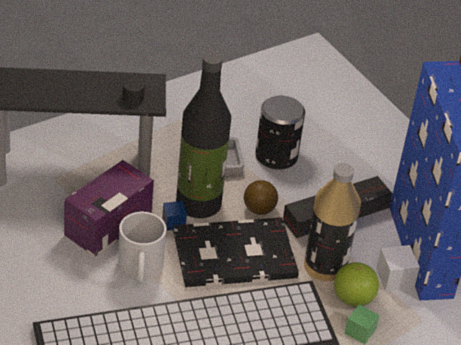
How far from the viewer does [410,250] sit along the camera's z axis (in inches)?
81.59

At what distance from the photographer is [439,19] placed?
405.7 centimetres

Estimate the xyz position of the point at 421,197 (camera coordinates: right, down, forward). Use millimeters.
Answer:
(292, 38, 2034)

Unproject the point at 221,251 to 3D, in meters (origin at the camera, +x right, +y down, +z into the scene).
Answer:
(-0.014, 0.124, 2.084)

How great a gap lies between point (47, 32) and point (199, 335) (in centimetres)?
205.7

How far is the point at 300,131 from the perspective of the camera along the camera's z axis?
2214 mm

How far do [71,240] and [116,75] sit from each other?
274mm

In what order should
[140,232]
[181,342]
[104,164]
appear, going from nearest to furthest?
[181,342], [140,232], [104,164]

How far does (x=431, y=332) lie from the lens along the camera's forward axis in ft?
6.612

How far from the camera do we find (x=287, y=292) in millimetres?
2031

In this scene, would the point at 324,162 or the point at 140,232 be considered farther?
the point at 324,162

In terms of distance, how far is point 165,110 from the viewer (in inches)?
81.91

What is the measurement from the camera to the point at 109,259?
2.070 m

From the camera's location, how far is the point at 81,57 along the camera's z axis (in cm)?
377.3

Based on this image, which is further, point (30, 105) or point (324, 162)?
point (324, 162)

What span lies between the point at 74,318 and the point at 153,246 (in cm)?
15.9

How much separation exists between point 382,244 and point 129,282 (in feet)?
1.375
